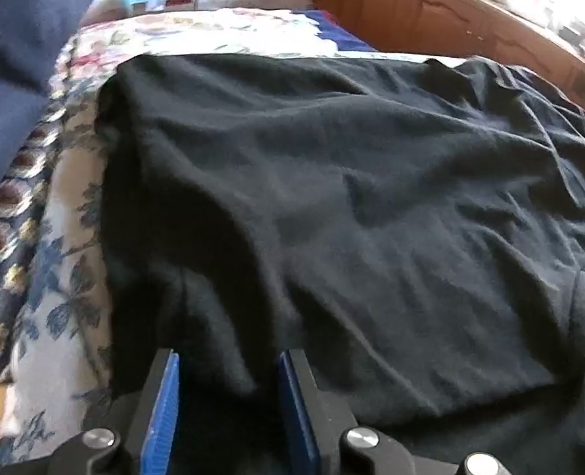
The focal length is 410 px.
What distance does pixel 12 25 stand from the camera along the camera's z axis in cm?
11.0

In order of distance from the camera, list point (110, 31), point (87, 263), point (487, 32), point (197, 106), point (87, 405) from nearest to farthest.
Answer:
point (87, 405), point (87, 263), point (197, 106), point (110, 31), point (487, 32)

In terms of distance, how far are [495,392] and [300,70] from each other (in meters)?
0.22

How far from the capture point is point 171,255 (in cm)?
14.0

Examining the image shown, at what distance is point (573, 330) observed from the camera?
0.464 feet

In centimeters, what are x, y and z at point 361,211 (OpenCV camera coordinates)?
(3.1, -1.2, 17.7)

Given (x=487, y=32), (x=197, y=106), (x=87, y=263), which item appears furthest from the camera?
(x=487, y=32)

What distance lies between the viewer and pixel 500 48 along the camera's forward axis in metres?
1.20

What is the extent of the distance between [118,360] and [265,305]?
5.3cm

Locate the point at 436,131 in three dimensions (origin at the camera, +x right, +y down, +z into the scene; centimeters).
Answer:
(8.7, -6.3, 22.6)

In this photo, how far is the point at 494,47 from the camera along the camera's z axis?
3.998 feet

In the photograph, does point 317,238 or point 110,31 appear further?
point 110,31

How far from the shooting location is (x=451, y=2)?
1293 mm

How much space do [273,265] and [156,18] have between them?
4.186 ft

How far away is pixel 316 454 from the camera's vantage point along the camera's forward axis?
7.2 centimetres

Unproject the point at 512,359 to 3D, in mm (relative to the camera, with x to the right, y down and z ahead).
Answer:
(90, 47, 141)

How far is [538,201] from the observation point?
0.21m

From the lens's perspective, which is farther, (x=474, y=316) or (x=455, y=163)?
(x=455, y=163)

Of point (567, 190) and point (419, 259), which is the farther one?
point (567, 190)

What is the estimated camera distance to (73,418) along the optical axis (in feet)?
0.36

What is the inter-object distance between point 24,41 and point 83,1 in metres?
0.08

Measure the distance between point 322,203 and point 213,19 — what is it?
48.22 inches

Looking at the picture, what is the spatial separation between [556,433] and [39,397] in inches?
7.66
